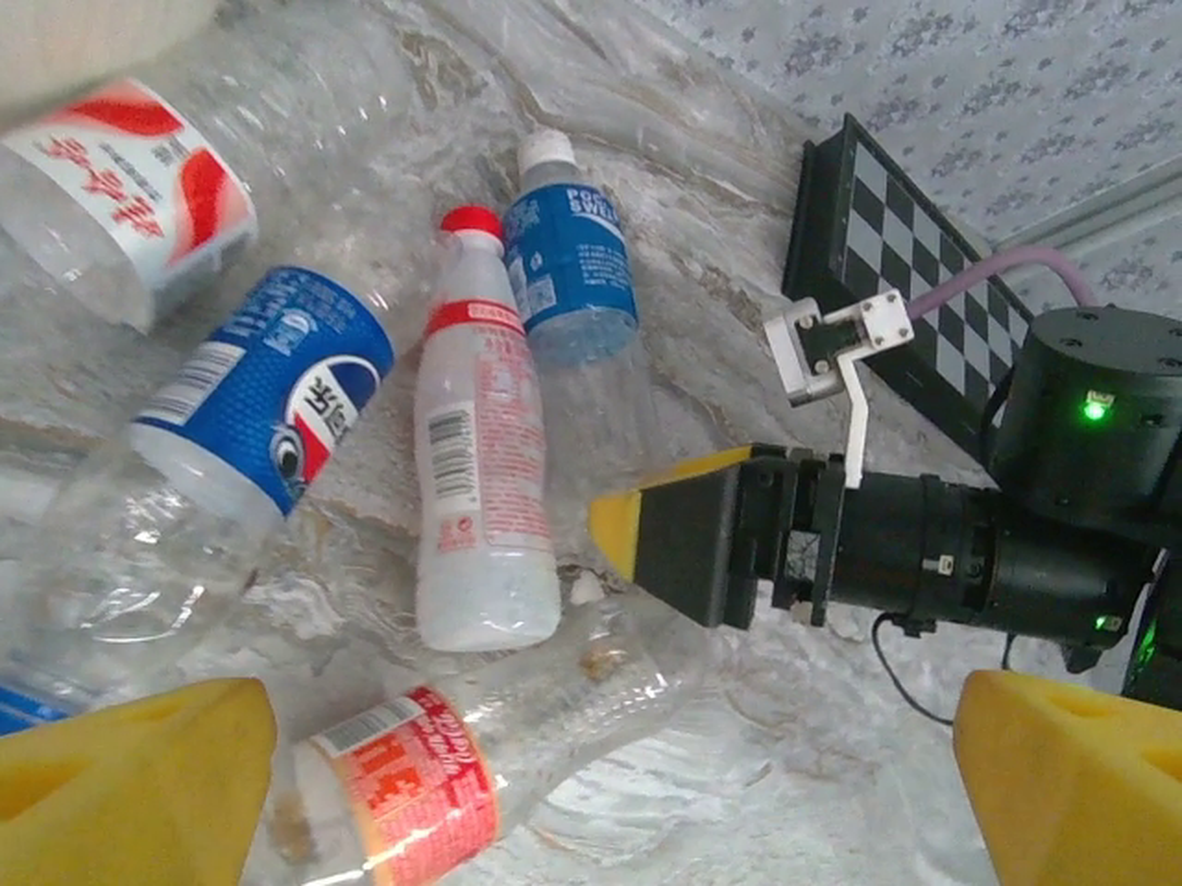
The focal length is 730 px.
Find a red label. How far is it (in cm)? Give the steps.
Pixel: (416, 779)
Endpoints: (355, 814), (481, 761)
Size in the image = √((481 - 355)² + (814 - 761)²) = 137 px
Physical size ≈ 4.2 cm
Depth = focal length × physical size / size in the image = 730 × 4.2 / 137 = 22.4 cm
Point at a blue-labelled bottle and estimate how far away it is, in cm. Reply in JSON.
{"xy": [564, 239], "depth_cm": 33.2}
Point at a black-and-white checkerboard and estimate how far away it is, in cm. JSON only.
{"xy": [896, 248], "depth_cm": 57.8}
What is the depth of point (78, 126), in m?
0.219
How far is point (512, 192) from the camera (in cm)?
40.2
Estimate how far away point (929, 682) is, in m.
0.518
